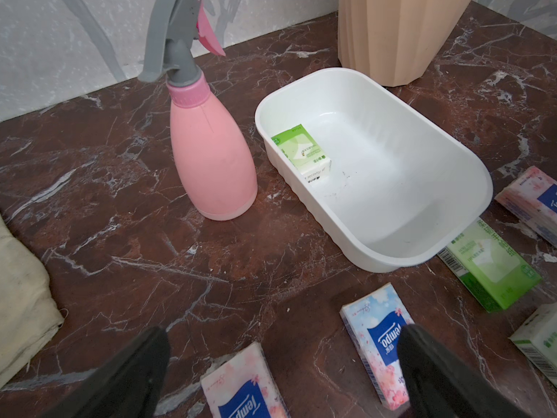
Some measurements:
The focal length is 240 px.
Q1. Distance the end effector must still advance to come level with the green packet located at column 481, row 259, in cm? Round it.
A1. 12 cm

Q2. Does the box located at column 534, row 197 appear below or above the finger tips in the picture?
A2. Above

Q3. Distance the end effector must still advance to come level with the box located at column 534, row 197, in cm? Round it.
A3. 17 cm

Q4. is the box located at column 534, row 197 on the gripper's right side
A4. Yes

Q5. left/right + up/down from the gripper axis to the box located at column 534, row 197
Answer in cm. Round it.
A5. Right 27 cm and down 3 cm

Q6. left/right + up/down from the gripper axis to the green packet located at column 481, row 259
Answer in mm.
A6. Right 190 mm and down 64 mm

